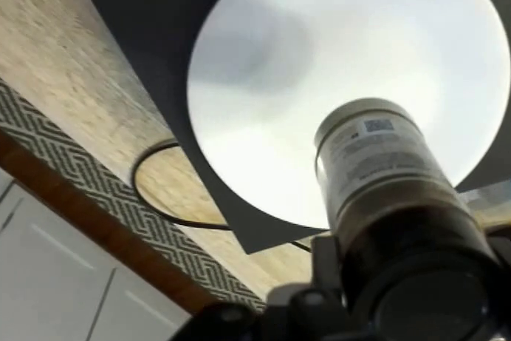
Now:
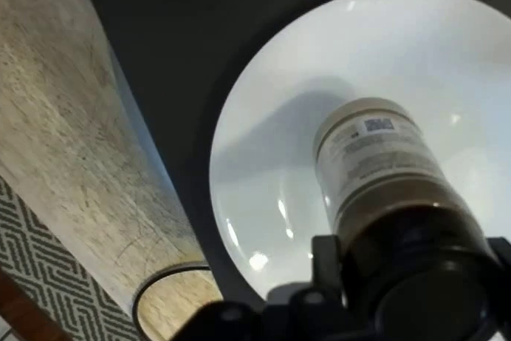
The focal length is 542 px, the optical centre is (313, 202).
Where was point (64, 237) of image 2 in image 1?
[59, 121]
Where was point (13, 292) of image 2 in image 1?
[8, 144]
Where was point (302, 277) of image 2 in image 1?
[277, 178]
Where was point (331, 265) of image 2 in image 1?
on the gripper
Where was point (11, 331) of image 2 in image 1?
[14, 181]
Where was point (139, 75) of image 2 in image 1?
[115, 12]
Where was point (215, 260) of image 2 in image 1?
[202, 165]
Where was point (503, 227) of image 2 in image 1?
[444, 133]
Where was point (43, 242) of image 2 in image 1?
hidden
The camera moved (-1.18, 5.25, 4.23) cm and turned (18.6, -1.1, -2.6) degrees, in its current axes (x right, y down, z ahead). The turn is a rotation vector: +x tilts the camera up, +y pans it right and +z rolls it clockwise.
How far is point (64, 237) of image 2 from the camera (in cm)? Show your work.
In image 1: (59, 121)
Lens distortion: small
Without the rotation = (59, 121) rotated by (-18.6, 1.1, 2.6) degrees = (71, 287)
Shift in y = 287 - 237 = 50 px
Pixels from centre = 287 - 202 = 85 px
Depth = (focal length * move down - pixels from centre * move ahead) / shift = (542 * 5.25 - 85 * 4.23) / 50 = (2845.5 - 359.55) / 50 = 2485.95 / 50 = 49.7 cm
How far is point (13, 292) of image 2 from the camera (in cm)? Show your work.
In image 1: (8, 144)
Lens distortion: small
Without the rotation = (8, 144) rotated by (-18.6, 1.1, 2.6) degrees = (16, 308)
Shift in y = 308 - 292 = 16 px
Pixels from centre = 308 - 202 = 106 px
Depth = (focal length * move down - pixels from centre * move ahead) / shift = (542 * 5.25 - 106 * 4.23) / 16 = (2845.5 - 448.38) / 16 = 2397.12 / 16 = 149.8 cm
